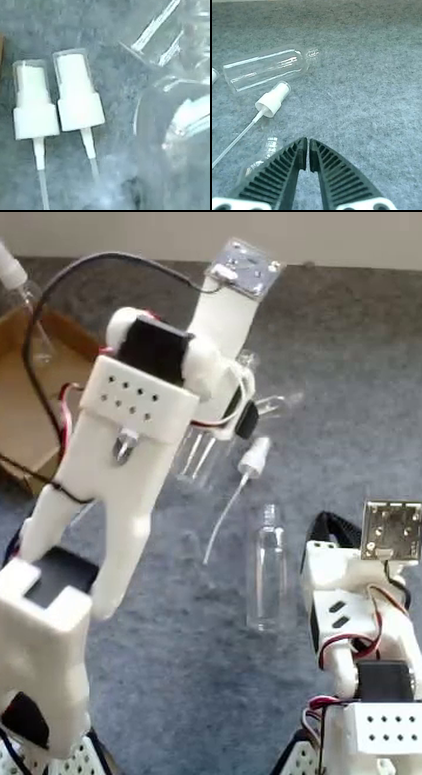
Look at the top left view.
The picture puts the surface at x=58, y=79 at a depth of 24.9 centimetres.
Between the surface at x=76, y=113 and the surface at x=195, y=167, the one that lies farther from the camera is the surface at x=76, y=113.
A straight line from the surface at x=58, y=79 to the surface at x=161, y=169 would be 14.2 centimetres long.
